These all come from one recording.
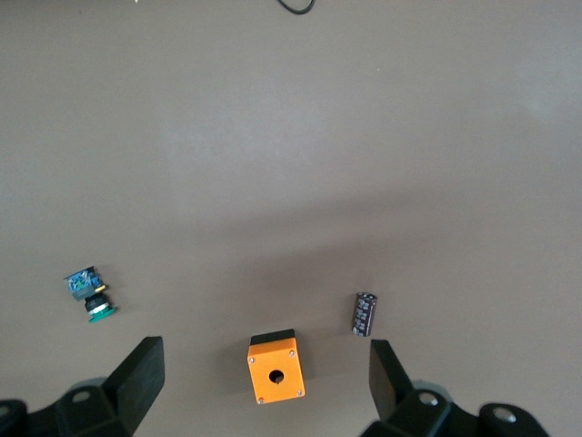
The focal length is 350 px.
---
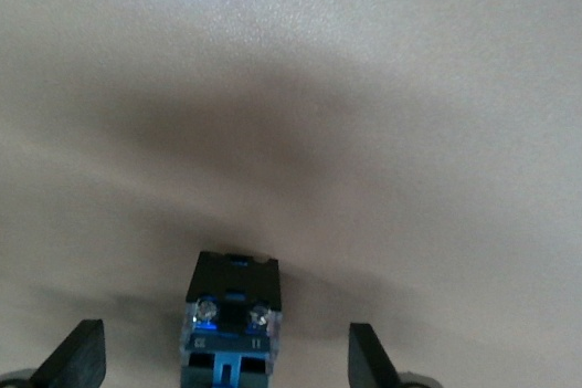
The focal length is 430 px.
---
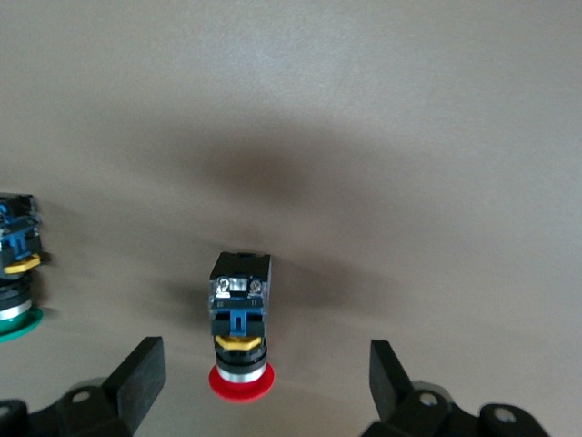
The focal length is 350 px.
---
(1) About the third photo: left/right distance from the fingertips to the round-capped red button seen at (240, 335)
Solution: left: 1.6 centimetres
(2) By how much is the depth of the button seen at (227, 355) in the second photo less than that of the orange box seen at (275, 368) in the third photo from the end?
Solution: 37.6 centimetres
